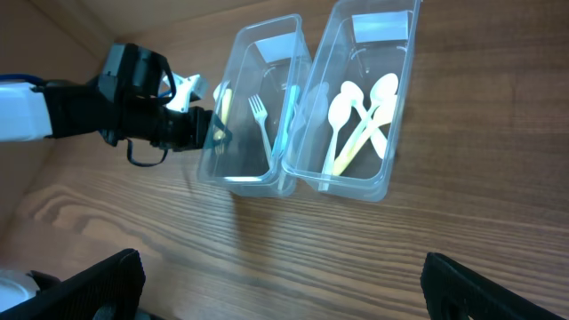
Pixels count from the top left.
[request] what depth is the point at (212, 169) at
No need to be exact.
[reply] 46 centimeters
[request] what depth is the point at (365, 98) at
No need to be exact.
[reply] 48 centimeters
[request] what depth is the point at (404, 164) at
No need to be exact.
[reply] 41 centimeters
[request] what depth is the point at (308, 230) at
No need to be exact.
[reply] 43 centimeters
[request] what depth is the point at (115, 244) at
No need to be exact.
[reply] 57 centimeters
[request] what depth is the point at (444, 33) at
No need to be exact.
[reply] 48 centimeters
